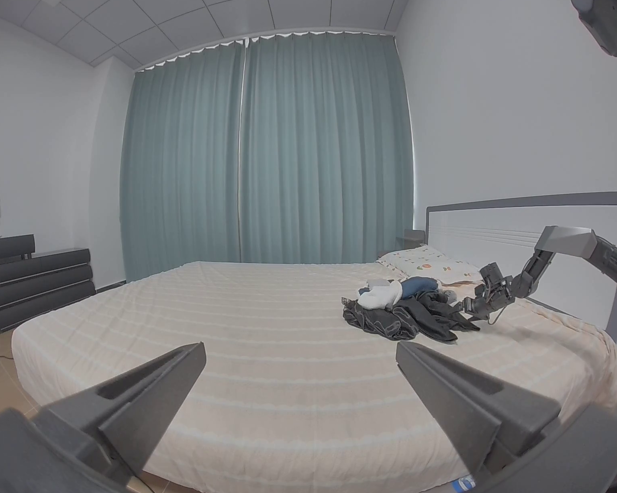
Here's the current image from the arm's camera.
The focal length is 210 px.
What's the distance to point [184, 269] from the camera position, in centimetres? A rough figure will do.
139cm
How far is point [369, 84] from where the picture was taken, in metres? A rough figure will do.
1.75m
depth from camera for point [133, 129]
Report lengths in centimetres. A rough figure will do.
185cm
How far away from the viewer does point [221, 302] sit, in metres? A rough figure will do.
0.82m
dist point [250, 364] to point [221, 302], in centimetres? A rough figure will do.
43cm
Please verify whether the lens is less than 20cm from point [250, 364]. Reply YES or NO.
NO
